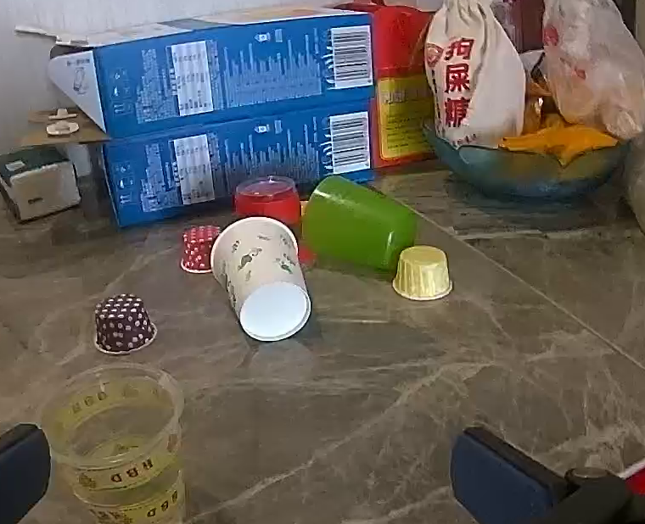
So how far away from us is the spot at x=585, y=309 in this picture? 18.0in
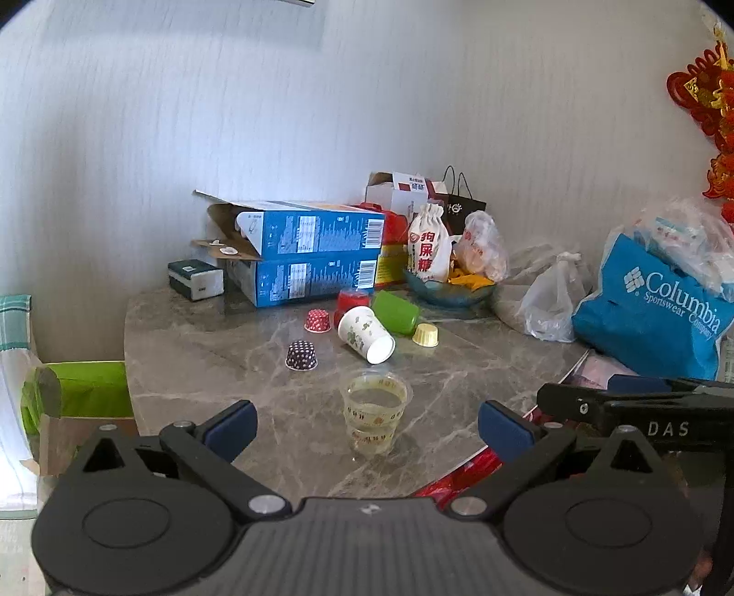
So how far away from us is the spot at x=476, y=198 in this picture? 45.0in
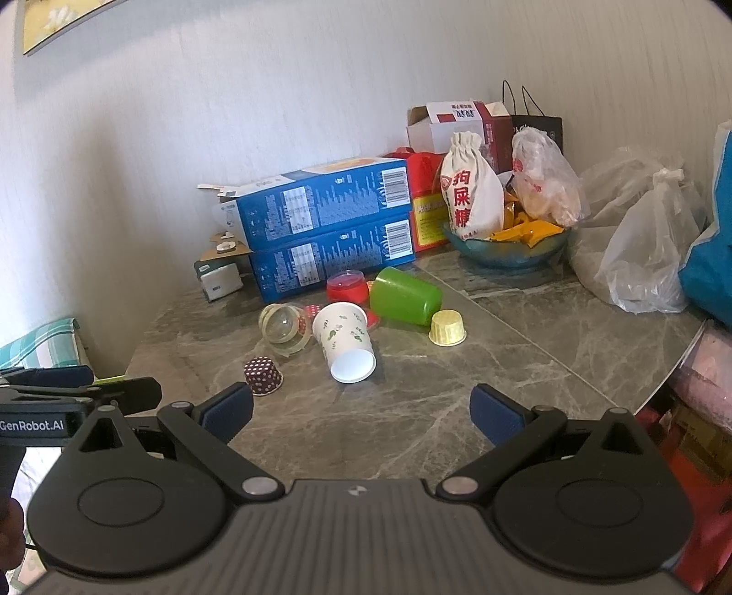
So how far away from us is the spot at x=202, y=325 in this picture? 22.7in
